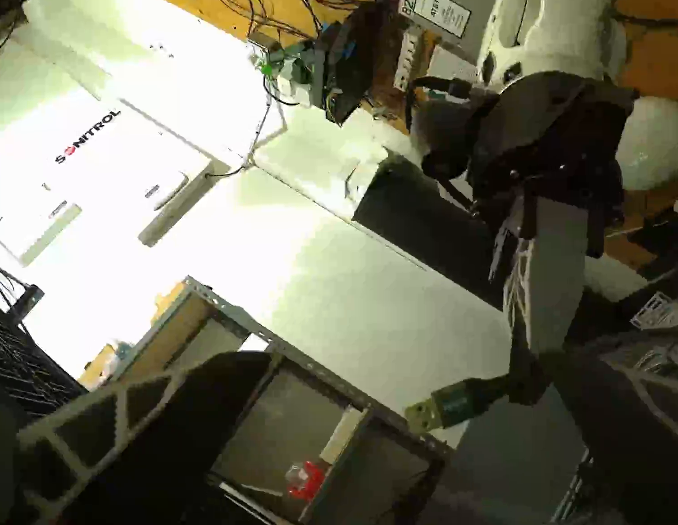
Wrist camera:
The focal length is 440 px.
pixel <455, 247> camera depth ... 1.7 m.
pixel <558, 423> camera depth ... 0.4 m.
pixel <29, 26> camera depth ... 2.4 m.
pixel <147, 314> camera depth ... 1.8 m.
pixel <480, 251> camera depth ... 1.7 m.
